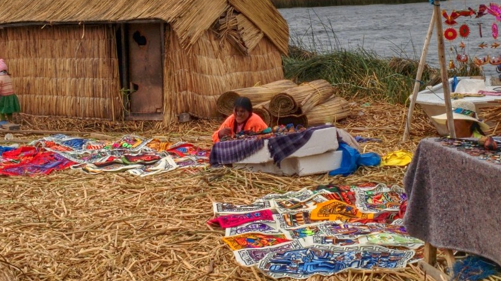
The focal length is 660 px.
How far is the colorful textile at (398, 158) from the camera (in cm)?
669.5
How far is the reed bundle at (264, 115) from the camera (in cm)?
877.3
